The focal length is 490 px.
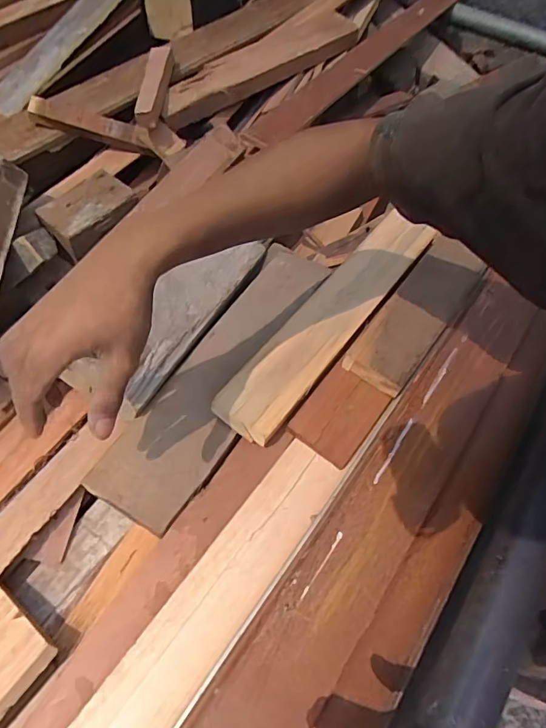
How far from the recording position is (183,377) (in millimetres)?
582

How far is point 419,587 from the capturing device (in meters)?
0.438

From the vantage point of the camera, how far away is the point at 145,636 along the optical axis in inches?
16.84

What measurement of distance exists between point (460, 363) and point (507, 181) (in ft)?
0.880

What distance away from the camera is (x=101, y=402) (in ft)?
1.123

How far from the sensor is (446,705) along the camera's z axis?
30.6 centimetres

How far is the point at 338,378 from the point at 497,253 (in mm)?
240

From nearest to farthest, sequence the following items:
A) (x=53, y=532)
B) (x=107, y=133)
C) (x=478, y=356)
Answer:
(x=53, y=532)
(x=478, y=356)
(x=107, y=133)

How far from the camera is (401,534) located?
1.491 feet

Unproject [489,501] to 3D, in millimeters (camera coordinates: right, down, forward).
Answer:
(219, 139, 492)

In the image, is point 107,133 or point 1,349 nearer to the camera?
point 1,349

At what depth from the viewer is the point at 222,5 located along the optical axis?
3.441 ft

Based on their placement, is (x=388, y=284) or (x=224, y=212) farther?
(x=388, y=284)

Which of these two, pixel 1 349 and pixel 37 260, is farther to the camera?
pixel 37 260

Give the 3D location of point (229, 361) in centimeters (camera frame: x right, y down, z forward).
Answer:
(-5.4, -0.3, 60.3)

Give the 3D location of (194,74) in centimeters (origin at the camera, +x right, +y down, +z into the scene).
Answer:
(-13.4, -49.3, 83.1)

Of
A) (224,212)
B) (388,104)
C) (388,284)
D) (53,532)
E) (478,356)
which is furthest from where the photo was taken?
(388,104)

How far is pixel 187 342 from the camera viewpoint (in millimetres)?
590

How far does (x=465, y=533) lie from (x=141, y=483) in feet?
1.067

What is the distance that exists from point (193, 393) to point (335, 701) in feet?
1.091

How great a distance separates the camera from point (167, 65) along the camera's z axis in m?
0.825

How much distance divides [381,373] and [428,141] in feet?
0.843

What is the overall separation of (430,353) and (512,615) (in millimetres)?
303
